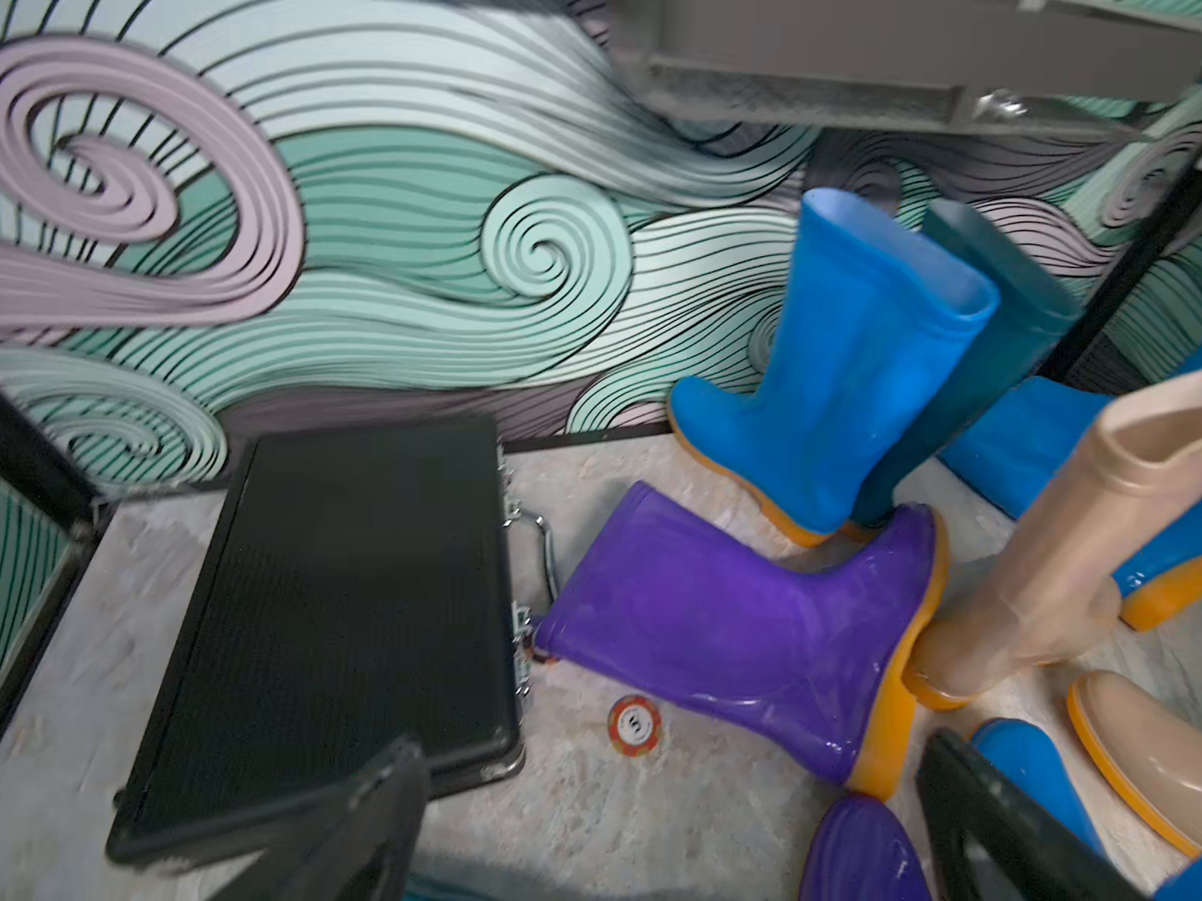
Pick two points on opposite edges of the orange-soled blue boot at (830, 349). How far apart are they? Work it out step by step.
True size ≈ 26.6 cm
Endpoints: (738, 480), (913, 233)
Size in pixels = √((913 - 738)² + (480 - 233)²) = 303 px
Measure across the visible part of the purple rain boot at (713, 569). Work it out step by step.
True size ≈ 25.8 cm
Endpoints: (607, 522), (907, 657)
Size in pixels = √((907 - 607)² + (657 - 522)²) = 329 px
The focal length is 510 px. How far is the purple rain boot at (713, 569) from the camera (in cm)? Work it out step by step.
Depth = focal length × true size / size in pixels = 510 × 25.8 / 329 = 40.0 cm
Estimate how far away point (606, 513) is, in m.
0.505
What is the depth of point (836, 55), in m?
0.267
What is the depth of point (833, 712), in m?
0.363
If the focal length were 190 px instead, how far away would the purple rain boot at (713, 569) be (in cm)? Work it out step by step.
Depth = focal length × true size / size in pixels = 190 × 25.8 / 329 = 14.9 cm
